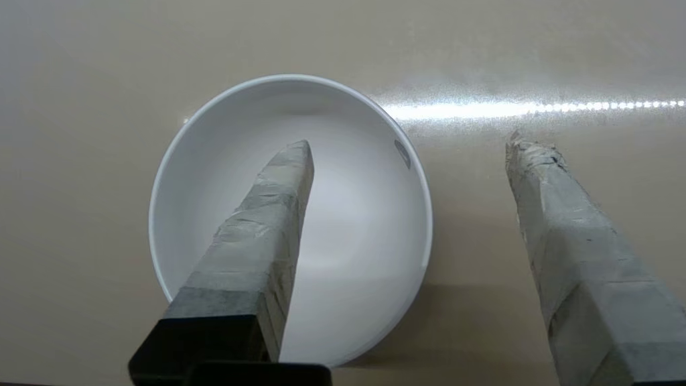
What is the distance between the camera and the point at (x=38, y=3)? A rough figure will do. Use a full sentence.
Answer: The estimated depth of the point at (x=38, y=3) from the camera is 0.28 m.
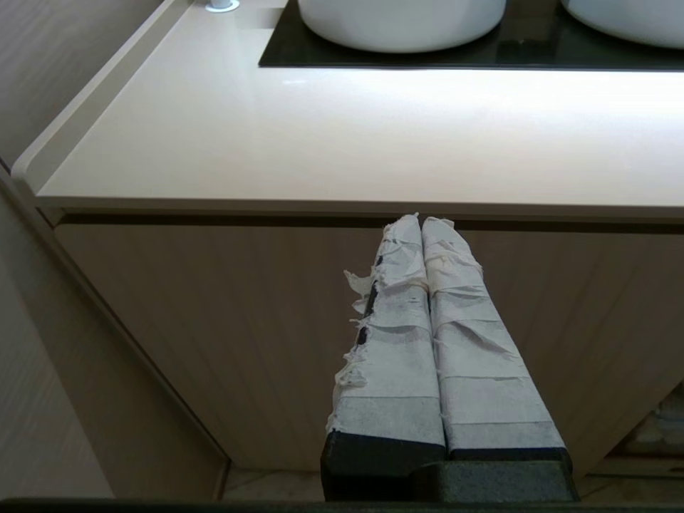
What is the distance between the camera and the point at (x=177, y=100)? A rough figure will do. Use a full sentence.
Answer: The estimated depth of the point at (x=177, y=100) from the camera is 0.62 m.
